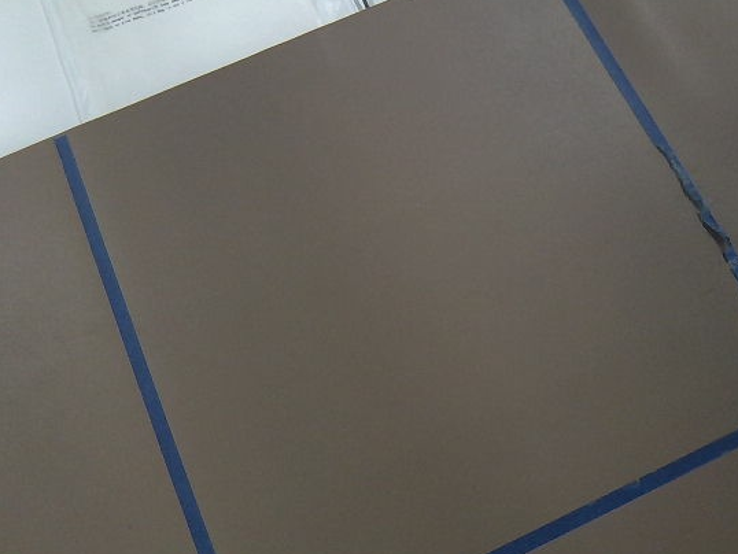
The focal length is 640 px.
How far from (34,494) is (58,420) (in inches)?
1.91

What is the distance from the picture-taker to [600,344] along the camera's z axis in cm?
42.5

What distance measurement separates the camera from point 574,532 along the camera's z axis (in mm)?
394

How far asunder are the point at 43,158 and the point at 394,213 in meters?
0.266

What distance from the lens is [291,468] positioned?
1.364ft

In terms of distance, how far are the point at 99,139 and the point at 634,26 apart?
0.417m

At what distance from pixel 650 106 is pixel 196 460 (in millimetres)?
410

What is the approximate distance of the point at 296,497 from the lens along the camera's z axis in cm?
41.1

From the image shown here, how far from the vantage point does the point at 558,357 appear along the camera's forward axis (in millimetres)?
424

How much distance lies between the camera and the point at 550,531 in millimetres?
395

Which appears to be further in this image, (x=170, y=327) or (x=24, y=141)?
(x=24, y=141)

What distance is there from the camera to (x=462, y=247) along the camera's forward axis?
44.9 centimetres

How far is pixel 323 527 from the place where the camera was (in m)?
0.405

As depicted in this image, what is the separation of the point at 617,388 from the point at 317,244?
0.747ft

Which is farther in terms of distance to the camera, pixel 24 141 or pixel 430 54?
pixel 24 141

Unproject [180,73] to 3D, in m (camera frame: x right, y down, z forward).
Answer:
(-0.173, -0.187, 0.598)

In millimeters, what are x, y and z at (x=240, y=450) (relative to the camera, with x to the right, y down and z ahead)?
(-84, 114, 421)

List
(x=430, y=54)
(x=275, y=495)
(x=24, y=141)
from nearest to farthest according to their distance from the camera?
(x=275, y=495) → (x=430, y=54) → (x=24, y=141)

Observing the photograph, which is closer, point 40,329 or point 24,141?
point 40,329

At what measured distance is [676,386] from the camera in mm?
415

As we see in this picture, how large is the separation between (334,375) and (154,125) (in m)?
0.235

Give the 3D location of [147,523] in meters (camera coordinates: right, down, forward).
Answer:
(-0.142, 0.158, 0.412)

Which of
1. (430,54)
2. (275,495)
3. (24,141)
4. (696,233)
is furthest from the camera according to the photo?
(24,141)
